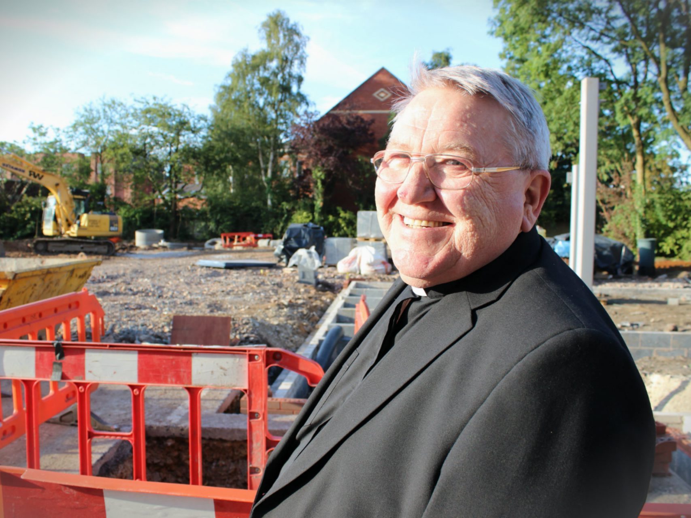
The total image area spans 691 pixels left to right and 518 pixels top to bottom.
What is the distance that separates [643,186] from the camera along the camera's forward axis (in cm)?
2216

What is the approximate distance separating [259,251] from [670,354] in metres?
20.1

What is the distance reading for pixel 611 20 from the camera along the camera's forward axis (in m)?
21.0

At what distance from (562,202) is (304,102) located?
18.6 meters

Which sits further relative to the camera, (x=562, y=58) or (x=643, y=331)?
(x=562, y=58)

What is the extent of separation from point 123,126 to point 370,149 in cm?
1726

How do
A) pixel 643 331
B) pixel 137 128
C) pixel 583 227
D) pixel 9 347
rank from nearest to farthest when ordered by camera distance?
pixel 9 347, pixel 583 227, pixel 643 331, pixel 137 128

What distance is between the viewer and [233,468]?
428 centimetres

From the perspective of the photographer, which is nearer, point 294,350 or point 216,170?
point 294,350

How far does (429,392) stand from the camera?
1135 mm

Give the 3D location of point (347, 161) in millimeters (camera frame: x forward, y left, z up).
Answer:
(32391, -87, 6060)

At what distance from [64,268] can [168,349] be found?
19.5 ft

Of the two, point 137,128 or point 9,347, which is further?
point 137,128

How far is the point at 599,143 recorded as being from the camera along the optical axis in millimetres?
23405

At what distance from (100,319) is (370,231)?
12931 mm

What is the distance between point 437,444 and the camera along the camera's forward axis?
3.42 ft

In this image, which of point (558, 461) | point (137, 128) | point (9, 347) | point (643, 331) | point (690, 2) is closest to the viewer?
point (558, 461)

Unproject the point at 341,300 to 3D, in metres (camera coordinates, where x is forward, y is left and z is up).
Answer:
(10.63, 0.08, -0.84)

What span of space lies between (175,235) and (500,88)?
1374 inches

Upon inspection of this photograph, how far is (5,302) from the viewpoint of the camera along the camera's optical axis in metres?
6.65

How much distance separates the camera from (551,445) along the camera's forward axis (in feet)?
3.08

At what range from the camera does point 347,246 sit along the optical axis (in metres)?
18.0

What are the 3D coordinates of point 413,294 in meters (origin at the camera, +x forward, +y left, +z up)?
(1.60, -0.21, -0.11)
